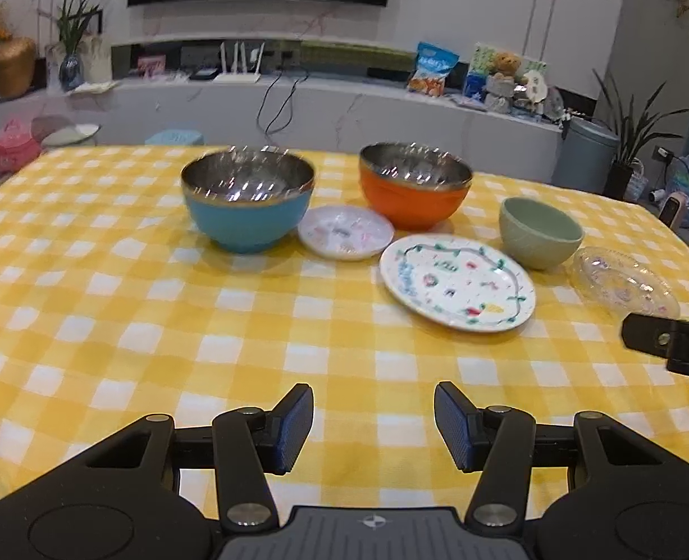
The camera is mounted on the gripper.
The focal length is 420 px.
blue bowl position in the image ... column 248, row 204
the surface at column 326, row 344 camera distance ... 11.9 in
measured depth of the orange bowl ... 15.8 in
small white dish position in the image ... column 346, row 232
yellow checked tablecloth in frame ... yes
